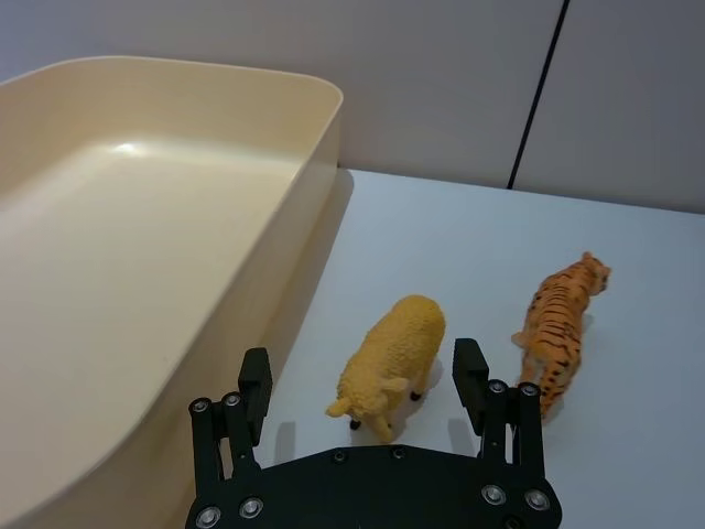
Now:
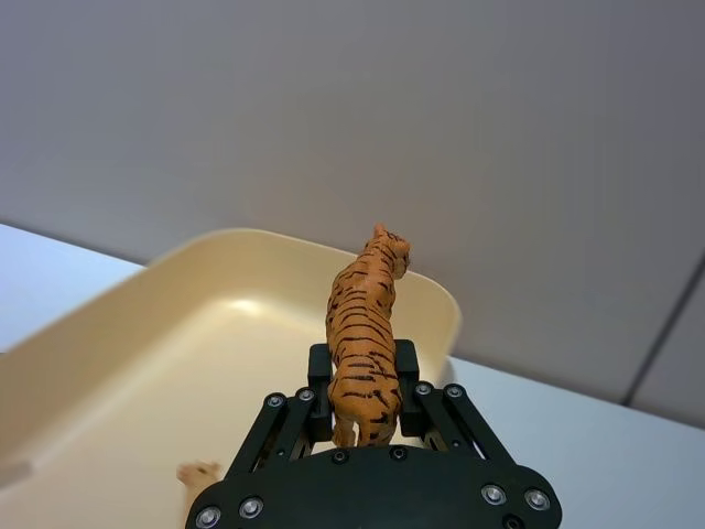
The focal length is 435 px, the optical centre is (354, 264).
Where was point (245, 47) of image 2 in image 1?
out of view
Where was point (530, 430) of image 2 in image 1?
[424, 212]
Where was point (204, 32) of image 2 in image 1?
out of view
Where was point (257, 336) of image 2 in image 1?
[149, 173]
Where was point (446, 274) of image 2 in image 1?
[331, 79]
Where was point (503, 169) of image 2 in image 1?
out of view
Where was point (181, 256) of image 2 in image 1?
[41, 87]
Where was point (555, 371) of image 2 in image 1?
[446, 168]
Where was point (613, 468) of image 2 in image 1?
[496, 230]
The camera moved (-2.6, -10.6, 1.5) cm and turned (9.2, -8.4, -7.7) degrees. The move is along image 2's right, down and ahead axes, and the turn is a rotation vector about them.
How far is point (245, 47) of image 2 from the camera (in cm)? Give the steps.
Same point in image 1: out of view, so can't triangulate
Estimated depth ≈ 34.3 cm
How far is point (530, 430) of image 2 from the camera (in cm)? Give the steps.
Same point in image 1: (424, 212)
Lens distortion: small
With the camera's turn undone = (424, 212) rotated by (-9.2, 8.4, 7.7) degrees = (493, 296)
Disparity in y = 296 − 430 = -134 px
Pixels from centre = 296 − 264 = 32 px
Depth = (focal length × move down − pixels from centre × move ahead) ÷ disparity = (435 × (-10.6) − 32 × 1.5) ÷ (-134) = (-4611 − 48) ÷ (-134) = -4659 ÷ (-134) = 34.8 cm
